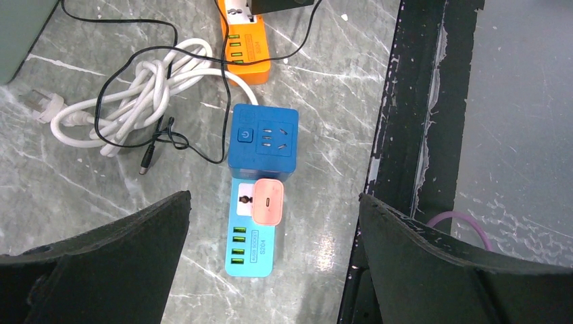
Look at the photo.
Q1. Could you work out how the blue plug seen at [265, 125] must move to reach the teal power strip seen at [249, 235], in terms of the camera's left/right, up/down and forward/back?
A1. Left: 2.0 cm; down: 10.9 cm; forward: 4.2 cm

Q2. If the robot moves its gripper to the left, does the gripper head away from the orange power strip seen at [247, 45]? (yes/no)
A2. No

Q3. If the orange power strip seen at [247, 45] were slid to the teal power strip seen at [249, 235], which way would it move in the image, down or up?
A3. Down

